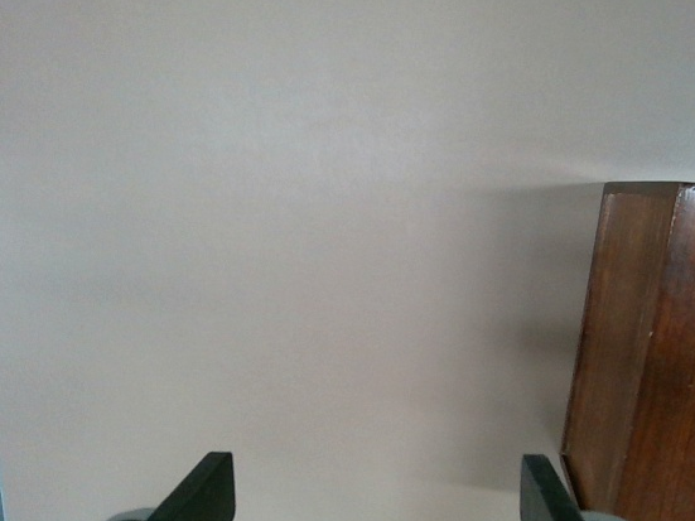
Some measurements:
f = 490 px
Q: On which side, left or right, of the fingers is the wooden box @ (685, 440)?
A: right
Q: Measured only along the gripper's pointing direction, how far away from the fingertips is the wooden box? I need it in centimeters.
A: 21.5
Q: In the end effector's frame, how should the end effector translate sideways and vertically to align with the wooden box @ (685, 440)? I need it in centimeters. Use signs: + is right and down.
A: (23.0, 7.2)
